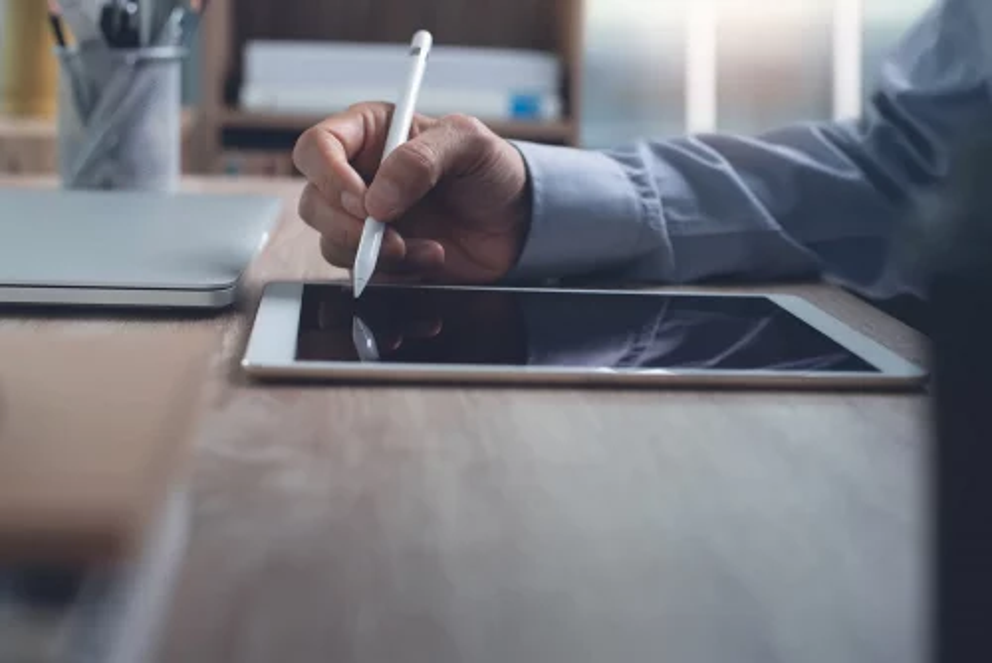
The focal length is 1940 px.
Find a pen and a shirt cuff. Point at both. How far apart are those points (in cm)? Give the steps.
Pen: pixel (389, 145), depth ≈ 86.9 cm
Shirt cuff: pixel (576, 213), depth ≈ 92.1 cm
Offset across the image ≈ 9.0 cm
Depth offset = 92.1 − 86.9 = 5.2 cm
Total distance = √(offset across the image² + depth offset²) = √(9.0² + 5.2²) = 10.4 cm
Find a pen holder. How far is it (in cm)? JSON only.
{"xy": [120, 118], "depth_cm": 118.7}
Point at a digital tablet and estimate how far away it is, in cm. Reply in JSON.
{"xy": [564, 336], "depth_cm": 75.1}
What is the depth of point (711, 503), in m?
0.591
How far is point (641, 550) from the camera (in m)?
0.562
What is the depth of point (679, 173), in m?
0.985
